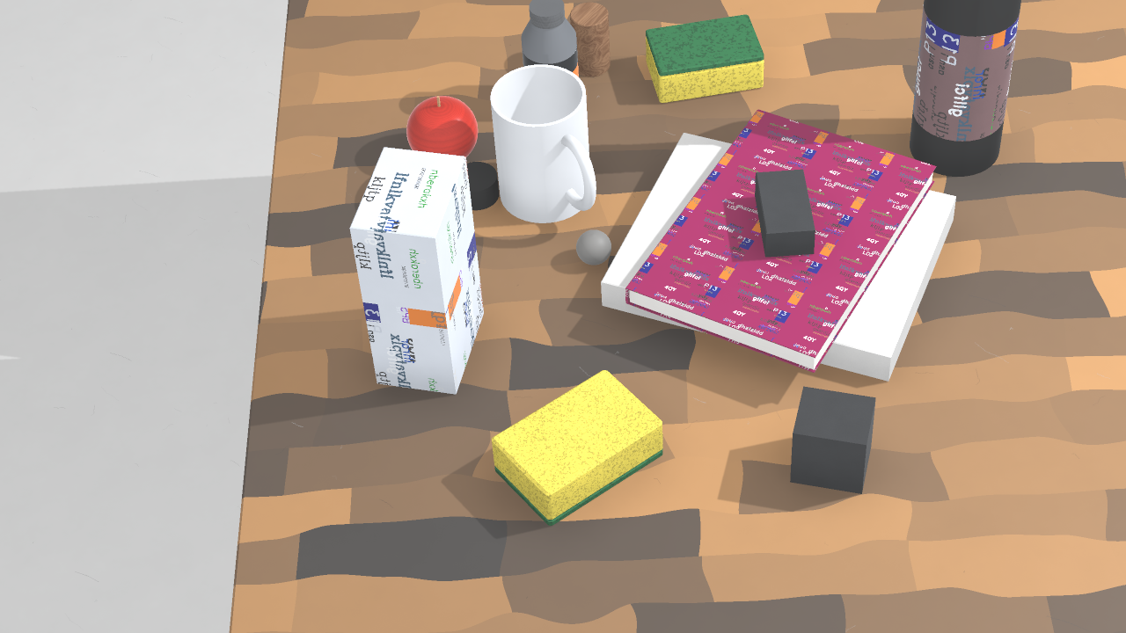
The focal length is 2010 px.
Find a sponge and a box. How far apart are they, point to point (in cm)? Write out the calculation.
Sponge: pixel (705, 58), depth ≈ 175.5 cm
Box: pixel (419, 269), depth ≈ 145.4 cm
Offset in the image plane ≈ 29.8 cm
Depth offset = 175.5 - 145.4 = 30.1 cm
Distance = √(offset in the image plane² + depth offset²) = √(29.8² + 30.1²) = 42.4 cm
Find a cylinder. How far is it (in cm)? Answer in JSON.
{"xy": [591, 38], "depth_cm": 177.0}
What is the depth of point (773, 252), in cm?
156.7
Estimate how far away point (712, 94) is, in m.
1.774
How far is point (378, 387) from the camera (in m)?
1.560
